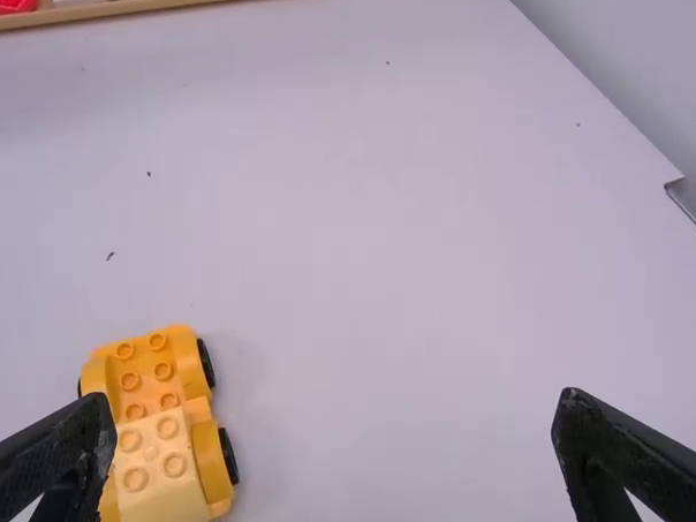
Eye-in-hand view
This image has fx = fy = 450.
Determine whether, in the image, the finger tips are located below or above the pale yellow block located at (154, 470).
above
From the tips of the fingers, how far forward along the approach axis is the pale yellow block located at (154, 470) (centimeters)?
roughly 5.8 cm
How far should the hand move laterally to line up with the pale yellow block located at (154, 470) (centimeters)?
left: 7.5 cm
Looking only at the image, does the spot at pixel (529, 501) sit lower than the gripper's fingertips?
yes
